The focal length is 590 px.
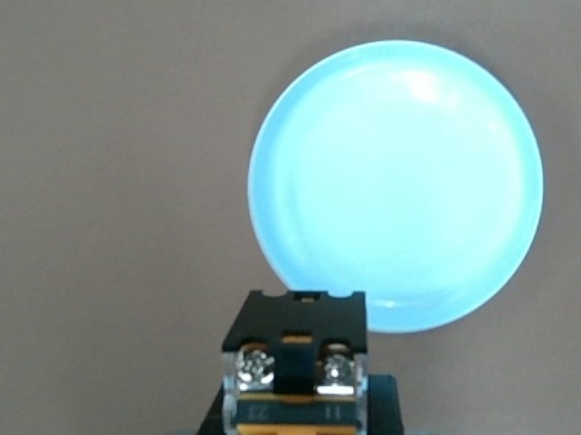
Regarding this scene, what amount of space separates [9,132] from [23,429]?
220 millimetres

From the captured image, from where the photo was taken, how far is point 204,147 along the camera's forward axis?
408 mm

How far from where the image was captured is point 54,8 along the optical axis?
412 mm

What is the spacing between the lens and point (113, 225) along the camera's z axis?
427 mm

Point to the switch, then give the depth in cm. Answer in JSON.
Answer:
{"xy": [297, 388], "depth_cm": 12.0}

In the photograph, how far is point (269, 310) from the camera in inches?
5.40

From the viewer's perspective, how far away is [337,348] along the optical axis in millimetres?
123

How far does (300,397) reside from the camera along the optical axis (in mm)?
120

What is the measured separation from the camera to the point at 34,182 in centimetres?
43.2

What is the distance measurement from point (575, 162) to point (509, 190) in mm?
48

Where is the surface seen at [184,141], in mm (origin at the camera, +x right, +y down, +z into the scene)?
(-71, -52, 410)

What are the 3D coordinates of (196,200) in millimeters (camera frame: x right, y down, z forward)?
(-63, -12, 415)

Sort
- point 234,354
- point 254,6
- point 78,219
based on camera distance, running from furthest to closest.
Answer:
1. point 78,219
2. point 254,6
3. point 234,354

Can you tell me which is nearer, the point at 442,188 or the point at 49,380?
the point at 442,188

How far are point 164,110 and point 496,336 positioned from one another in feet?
0.895

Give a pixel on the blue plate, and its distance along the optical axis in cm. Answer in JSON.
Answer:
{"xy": [393, 182], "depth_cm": 38.5}

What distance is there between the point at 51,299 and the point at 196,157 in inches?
5.92

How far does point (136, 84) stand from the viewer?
0.410m

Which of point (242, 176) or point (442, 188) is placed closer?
point (442, 188)
